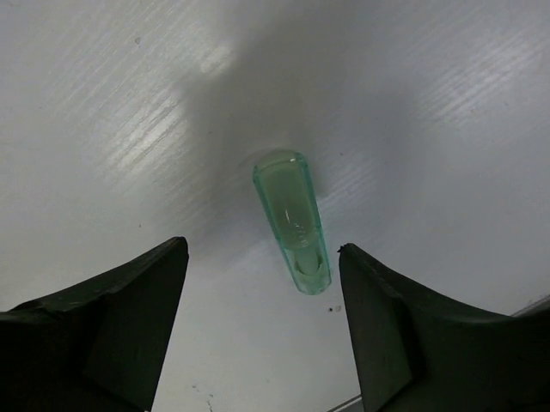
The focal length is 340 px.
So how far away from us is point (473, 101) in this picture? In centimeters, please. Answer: 15.8 centimeters, roughly.
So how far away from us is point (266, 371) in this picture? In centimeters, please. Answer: 23.6 centimeters, roughly.
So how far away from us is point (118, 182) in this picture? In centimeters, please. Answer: 16.8 centimeters, roughly.
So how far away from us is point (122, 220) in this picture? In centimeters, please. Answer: 17.8 centimeters, roughly.
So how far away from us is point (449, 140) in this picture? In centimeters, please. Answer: 16.6 centimeters, roughly.
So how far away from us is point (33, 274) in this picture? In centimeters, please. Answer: 19.1 centimeters, roughly.
